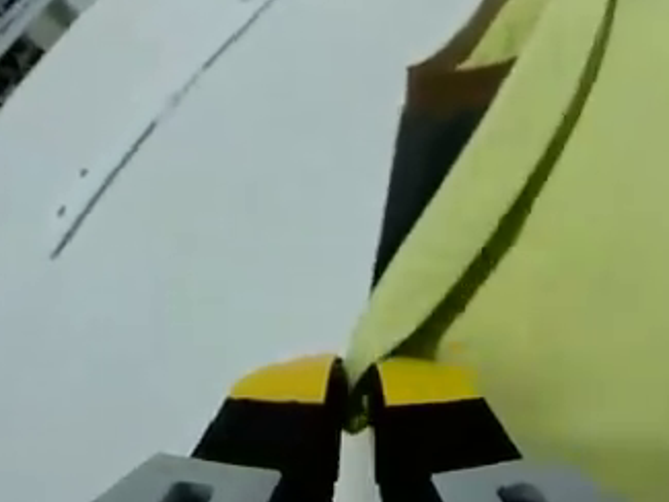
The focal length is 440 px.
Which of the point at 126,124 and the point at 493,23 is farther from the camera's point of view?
the point at 126,124

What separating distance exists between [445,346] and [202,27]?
1.082 ft

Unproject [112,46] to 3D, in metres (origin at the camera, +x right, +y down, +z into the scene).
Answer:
(-0.271, -0.232, 0.431)

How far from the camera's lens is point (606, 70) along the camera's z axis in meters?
0.145

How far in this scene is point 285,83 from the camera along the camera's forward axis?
9.34 inches

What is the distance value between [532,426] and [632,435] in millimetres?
32

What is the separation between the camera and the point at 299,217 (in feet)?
0.617

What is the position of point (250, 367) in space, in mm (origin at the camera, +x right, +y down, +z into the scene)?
(-33, 46, 166)

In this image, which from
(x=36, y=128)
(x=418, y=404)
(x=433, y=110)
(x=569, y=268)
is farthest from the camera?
(x=36, y=128)

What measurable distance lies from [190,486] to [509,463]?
5.5 centimetres

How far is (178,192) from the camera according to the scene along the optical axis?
0.234 metres

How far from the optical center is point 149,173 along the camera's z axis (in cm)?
25.8

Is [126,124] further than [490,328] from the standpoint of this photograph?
Yes

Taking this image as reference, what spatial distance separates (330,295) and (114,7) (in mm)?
633

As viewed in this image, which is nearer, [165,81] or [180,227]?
[180,227]

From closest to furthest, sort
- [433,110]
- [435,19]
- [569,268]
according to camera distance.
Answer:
[569,268]
[433,110]
[435,19]

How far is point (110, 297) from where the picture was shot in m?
0.222

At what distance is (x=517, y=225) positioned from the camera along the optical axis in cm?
14.1

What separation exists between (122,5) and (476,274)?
2.080 feet

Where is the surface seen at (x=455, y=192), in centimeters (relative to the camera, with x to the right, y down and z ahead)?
(4.2, -2.0, 14.8)

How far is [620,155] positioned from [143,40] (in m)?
0.441

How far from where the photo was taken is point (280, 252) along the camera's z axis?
184 mm

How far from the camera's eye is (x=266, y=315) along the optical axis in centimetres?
17.3
